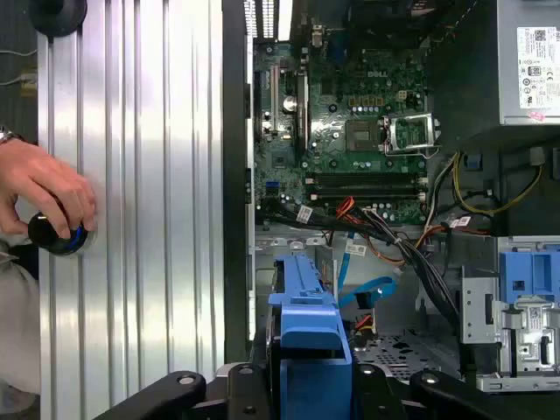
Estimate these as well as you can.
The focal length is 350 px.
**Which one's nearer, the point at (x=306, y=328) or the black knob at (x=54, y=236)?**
the point at (x=306, y=328)

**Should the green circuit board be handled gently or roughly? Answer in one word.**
Gently

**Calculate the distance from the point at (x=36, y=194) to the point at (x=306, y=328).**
around 412 mm

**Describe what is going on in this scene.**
An open desktop computer case is seen from above, with a green Dell motherboard, bundles of cables and a power supply inside. A blue and black gripper reaches in from the bottom of the view. On the left, a person's hand holds a round black object on a ridged silver metal surface.

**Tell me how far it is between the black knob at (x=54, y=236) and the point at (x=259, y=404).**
around 428 mm

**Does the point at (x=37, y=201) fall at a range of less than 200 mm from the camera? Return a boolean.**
false

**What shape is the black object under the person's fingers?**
Round, like a knob

